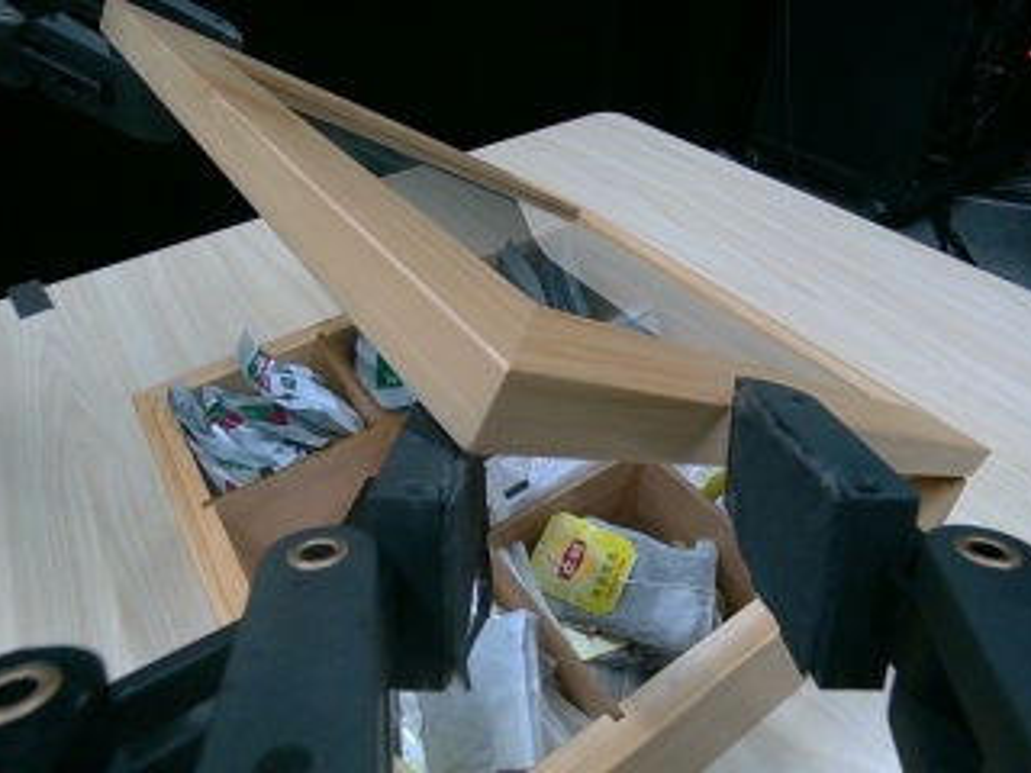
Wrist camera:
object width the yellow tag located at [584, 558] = 3 cm.
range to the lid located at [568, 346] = 9 cm.
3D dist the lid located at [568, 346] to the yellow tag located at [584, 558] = 16 cm.
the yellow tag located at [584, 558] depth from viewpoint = 24 cm.
